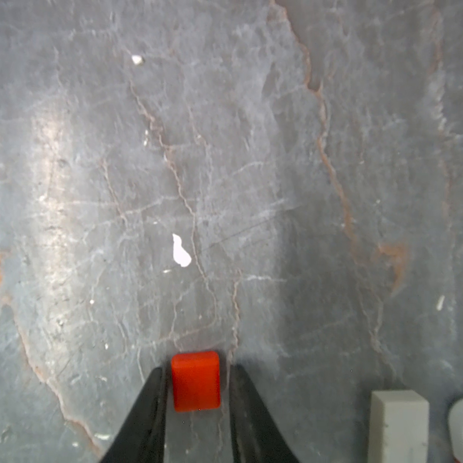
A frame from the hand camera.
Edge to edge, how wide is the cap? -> 17 mm
